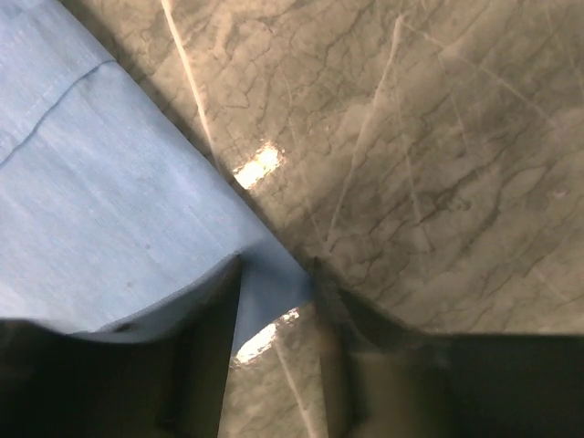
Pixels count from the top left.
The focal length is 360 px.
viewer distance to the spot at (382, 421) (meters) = 0.049
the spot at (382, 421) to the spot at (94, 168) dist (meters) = 0.142
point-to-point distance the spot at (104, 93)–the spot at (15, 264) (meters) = 0.090
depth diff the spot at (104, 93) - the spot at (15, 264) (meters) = -0.023
